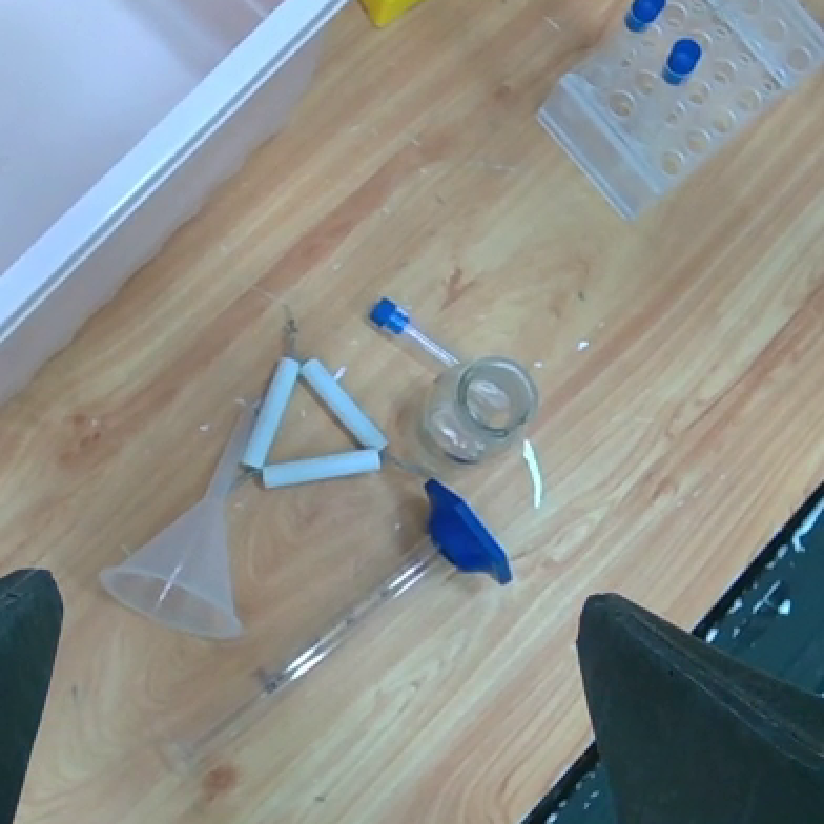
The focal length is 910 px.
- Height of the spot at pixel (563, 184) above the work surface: 0.00 metres
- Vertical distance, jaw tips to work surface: 0.28 metres
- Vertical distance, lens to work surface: 0.43 metres
